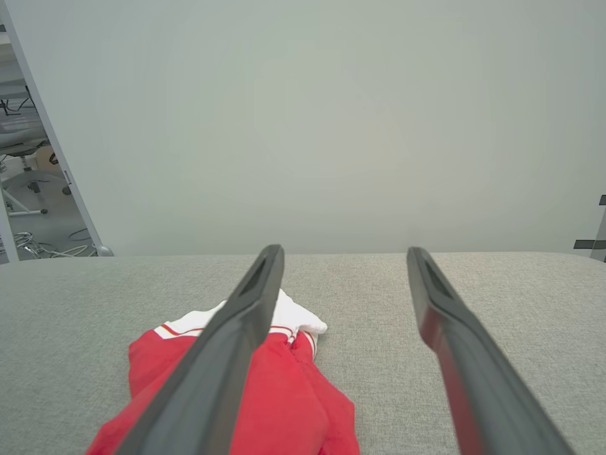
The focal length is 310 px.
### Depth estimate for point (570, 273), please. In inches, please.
The camera is 14.3 inches from point (570, 273).

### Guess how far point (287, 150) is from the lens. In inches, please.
About 24.5 inches from the camera.

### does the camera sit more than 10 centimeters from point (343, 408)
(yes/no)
yes

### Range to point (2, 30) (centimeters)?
Looks like 72.7 centimeters.

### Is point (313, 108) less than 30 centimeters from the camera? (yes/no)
no

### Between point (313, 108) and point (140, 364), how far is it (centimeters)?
Estimated: 47.6 centimeters.

